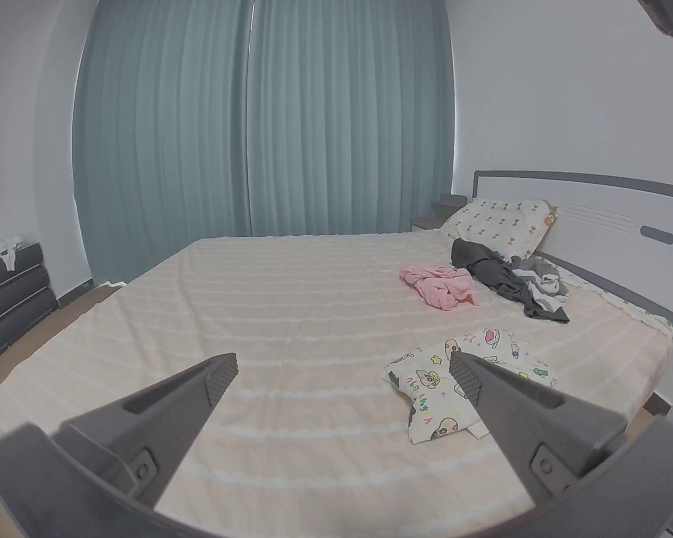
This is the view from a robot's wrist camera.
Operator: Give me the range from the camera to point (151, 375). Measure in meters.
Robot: Around 0.361m.
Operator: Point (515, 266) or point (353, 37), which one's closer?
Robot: Point (515, 266).
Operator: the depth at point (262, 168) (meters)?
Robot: Around 1.479m.
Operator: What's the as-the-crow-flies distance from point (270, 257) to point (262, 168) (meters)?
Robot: Around 0.809m.
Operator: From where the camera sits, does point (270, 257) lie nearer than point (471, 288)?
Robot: Nope.
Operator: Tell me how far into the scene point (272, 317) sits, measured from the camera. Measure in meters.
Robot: Around 0.597m.
